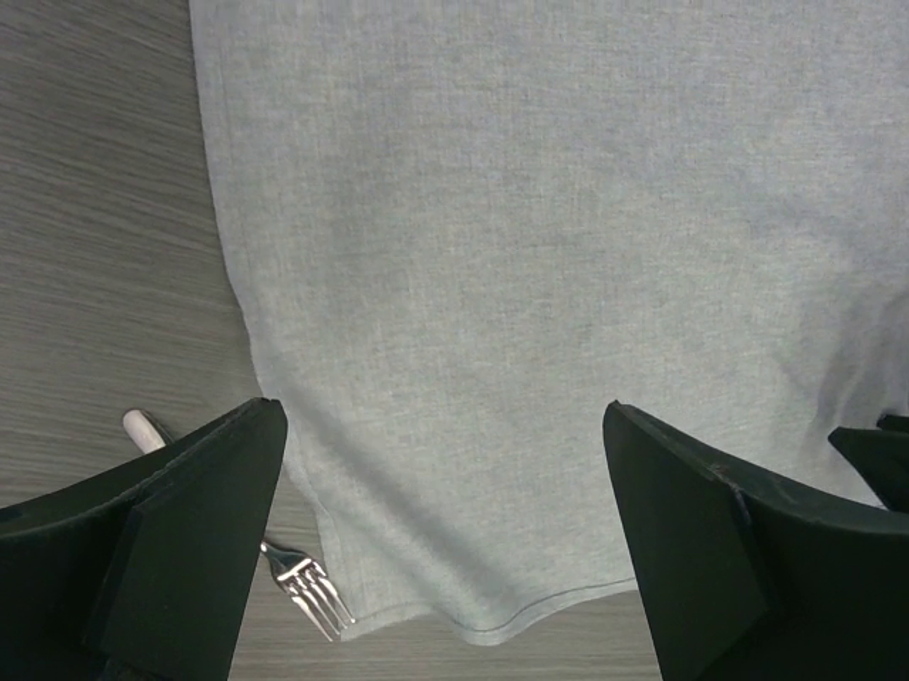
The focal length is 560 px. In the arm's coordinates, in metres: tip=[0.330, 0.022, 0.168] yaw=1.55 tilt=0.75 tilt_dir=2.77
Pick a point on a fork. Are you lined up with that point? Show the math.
Fork: pixel (298, 573)
Spot straight below the gripper: (354, 327)
Offset right in the image ≈ -0.034 m
Offset up in the image ≈ -0.140 m
Image right, in the arm's axes = (cos(yaw), sin(yaw)) = (cos(1.55), sin(1.55)) = (0.021, 1.000)
Image up, in the arm's axes = (-sin(yaw), cos(yaw)) = (-1.000, 0.021)
Move = offset right × image right + offset up × image up = -0.034 × (0.021, 1.000) + (-0.140) × (-1.000, 0.021) = (0.139, -0.037) m
Goal = tip + move = (0.330, 0.022) + (0.139, -0.037) = (0.469, -0.015) m
Length of the move = √(0.139² + (-0.037)²) = 0.144 m
Lined up (within 0.02 m)? 0.144 ≥ 0.02, so no
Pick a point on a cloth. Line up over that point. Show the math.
Cloth: pixel (506, 219)
Spot straight below the gripper: (354, 327)
Offset right in the image ≈ 0.085 m
Offset up in the image ≈ 0.057 m
Image right, in the arm's axes = (cos(yaw), sin(yaw)) = (cos(1.55), sin(1.55)) = (0.021, 1.000)
Image up, in the arm's axes = (-sin(yaw), cos(yaw)) = (-1.000, 0.021)
Move = offset right × image right + offset up × image up = 0.085 × (0.021, 1.000) + 0.057 × (-1.000, 0.021) = (-0.055, 0.086) m
Goal = tip + move = (0.330, 0.022) + (-0.055, 0.086) = (0.275, 0.108) m
Length of the move = √((-0.055)² + 0.086²) = 0.102 m
Already lined up (within 0.02 m)? 0.102 ≥ 0.02, so no
